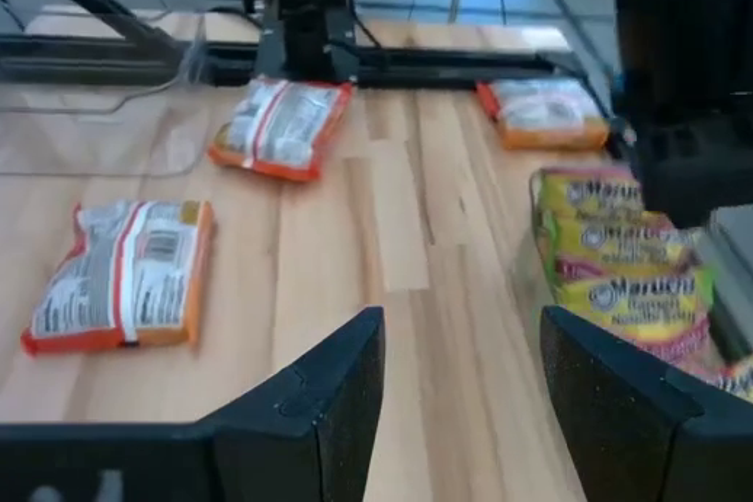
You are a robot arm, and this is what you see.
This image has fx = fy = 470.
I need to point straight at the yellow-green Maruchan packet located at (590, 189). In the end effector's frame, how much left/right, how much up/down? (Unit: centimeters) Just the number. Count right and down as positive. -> (+12.6, +3.8)
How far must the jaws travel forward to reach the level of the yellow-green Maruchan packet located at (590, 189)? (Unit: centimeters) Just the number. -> 27.9
